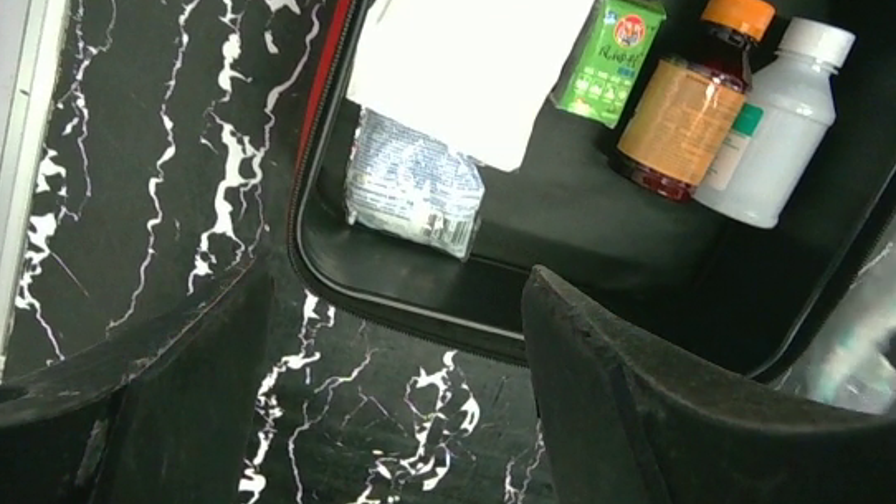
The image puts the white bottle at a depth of 30.7 cm.
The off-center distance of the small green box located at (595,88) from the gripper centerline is 9.4 cm to the right.
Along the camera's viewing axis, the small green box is 31.3 cm out.
